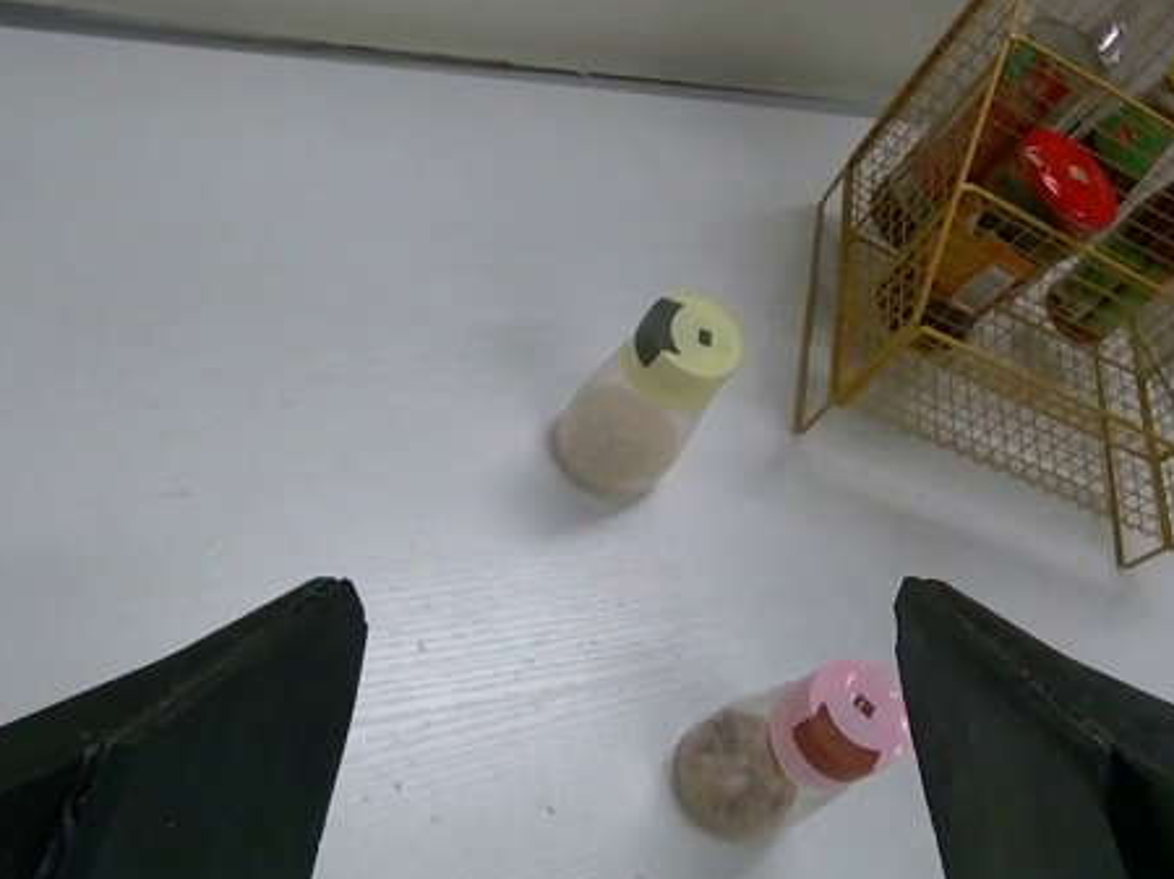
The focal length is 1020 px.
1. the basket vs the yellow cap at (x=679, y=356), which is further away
The basket.
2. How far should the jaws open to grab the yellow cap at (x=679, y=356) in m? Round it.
Around 0.04 m.
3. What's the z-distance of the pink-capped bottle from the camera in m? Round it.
Around 0.41 m.
